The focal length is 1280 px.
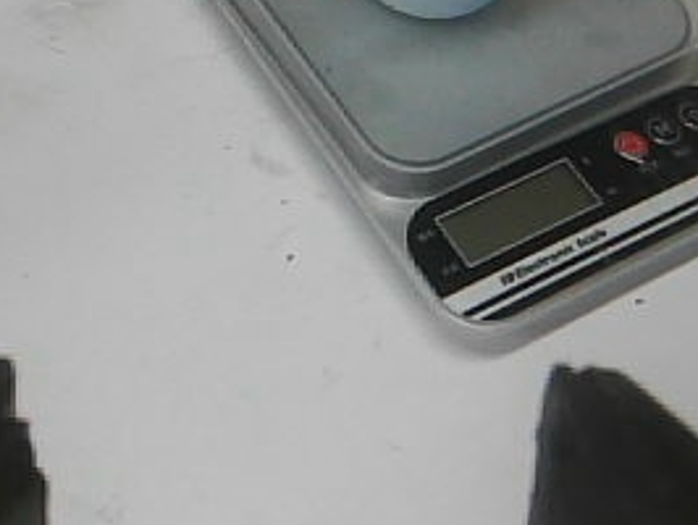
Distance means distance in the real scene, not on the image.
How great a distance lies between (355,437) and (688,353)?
113mm

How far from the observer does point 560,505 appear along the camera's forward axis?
11.5cm

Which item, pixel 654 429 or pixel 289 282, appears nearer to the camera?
pixel 654 429

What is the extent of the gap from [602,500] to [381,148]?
1.030ft

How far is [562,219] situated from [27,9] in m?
0.22

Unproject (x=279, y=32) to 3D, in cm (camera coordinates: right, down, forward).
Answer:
(-2.4, -7.9, 43.9)

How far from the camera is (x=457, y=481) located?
0.40m

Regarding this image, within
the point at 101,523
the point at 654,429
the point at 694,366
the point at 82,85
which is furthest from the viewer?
the point at 82,85

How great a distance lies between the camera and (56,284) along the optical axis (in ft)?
1.38

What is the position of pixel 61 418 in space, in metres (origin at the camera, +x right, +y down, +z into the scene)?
(-0.088, 0.048, 0.397)

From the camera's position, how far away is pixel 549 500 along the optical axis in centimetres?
11.8

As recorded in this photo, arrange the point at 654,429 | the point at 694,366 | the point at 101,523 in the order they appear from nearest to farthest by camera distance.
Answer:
the point at 654,429, the point at 101,523, the point at 694,366

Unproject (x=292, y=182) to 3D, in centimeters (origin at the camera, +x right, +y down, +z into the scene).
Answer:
(-2.0, -2.8, 44.9)

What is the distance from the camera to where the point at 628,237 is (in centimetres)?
42.4

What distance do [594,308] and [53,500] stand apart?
0.600ft

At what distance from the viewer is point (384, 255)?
43.6 centimetres

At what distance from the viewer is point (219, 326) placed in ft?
1.37

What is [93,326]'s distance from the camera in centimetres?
41.4

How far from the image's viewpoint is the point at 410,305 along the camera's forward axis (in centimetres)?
42.6

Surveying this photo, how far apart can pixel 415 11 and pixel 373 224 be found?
0.253 ft

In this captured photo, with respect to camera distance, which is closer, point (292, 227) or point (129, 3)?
point (292, 227)

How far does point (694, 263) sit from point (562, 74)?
78 mm
